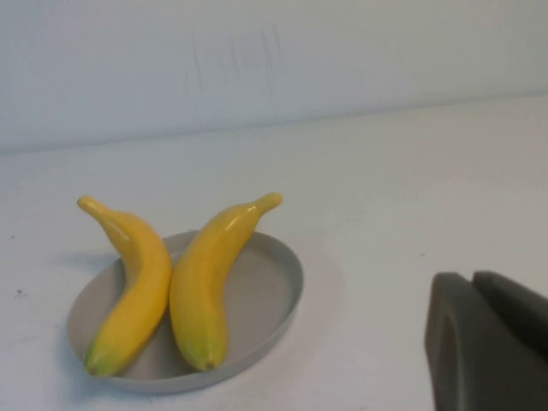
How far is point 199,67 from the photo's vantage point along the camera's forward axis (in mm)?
779

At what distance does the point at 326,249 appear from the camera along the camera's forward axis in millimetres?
507

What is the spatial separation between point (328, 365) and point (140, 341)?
0.442 ft

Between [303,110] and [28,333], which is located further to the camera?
[303,110]

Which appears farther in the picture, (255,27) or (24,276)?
(255,27)

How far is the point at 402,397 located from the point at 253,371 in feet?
0.35

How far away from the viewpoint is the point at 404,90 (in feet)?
2.70

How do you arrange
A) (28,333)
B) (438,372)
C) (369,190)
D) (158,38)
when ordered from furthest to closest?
(158,38)
(369,190)
(28,333)
(438,372)

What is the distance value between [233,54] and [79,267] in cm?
40.4

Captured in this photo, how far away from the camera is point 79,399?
0.38m

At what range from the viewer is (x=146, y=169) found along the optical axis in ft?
2.46

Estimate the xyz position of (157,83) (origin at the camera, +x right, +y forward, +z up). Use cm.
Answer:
(-17.3, 78.6, 20.1)

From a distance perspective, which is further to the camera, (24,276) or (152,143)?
(152,143)

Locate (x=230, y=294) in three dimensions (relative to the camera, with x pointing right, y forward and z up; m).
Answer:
(-0.037, 0.459, -0.069)

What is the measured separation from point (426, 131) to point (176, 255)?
0.42 meters

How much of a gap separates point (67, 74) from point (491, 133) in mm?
608

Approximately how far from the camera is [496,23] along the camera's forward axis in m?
0.78

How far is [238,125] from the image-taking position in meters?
0.83

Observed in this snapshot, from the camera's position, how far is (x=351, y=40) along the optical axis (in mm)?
780

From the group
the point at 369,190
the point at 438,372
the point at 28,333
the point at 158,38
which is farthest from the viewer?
the point at 158,38

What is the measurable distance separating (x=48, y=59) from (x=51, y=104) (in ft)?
0.23

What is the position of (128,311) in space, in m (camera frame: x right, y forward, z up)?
(-0.104, 0.374, -0.068)

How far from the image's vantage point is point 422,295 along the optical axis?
1.404ft
